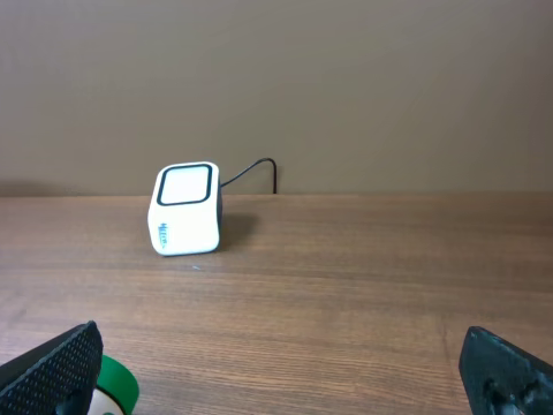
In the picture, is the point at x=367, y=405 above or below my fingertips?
below
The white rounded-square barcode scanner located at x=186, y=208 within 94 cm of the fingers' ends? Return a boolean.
true
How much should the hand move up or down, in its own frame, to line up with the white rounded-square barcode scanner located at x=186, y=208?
down 13.1 cm
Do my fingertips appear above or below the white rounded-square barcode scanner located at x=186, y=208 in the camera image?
below
